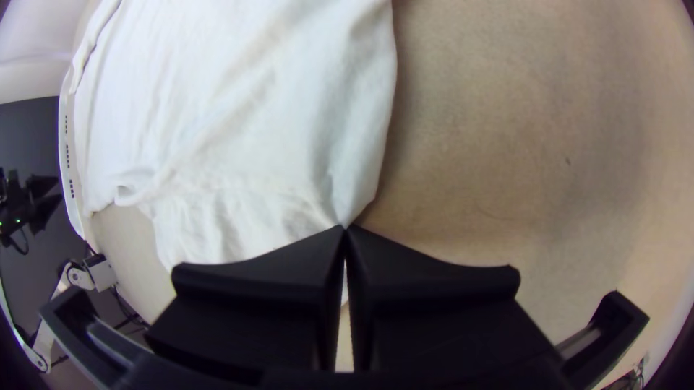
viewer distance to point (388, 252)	7 cm
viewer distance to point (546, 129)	8 cm
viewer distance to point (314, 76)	10 cm
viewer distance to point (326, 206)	11 cm
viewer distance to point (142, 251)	20 cm
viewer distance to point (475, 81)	9 cm
